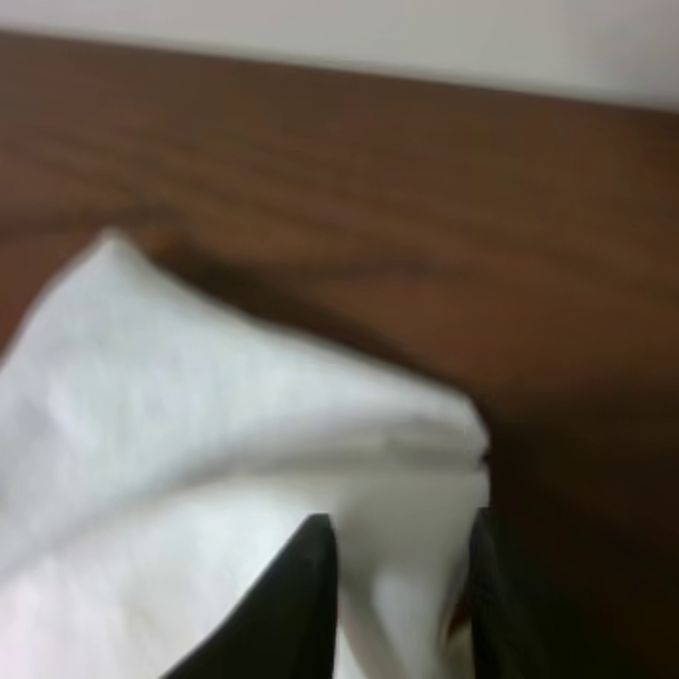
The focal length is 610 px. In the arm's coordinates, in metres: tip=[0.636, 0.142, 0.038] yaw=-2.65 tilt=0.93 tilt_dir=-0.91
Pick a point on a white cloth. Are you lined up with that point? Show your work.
White cloth: at (57, 544)
Where the gripper would land if lowered straight down: (437, 588)
Gap right in the image ≈ -0.080 m
Gap up in the image ≈ 0.008 m
Image right, in the arm's axes = (cos(yaw), sin(yaw)) = (cos(-2.65), sin(-2.65)) = (-0.882, -0.472)
Image up, in the arm's axes = (-sin(yaw), cos(yaw)) = (0.472, -0.882)
Move = gap right · image right + gap up · image up = -0.080 · (-0.882, -0.472) + 0.008 · (0.472, -0.882) = (0.074, 0.031) m
Target = tip + move = (0.636, 0.142) + (0.074, 0.031) = (0.710, 0.173) m
Distance to move = √(0.074² + 0.031²) = 0.080 m
Lined up (within 0.02 m)? 0.080 ≥ 0.02, so no
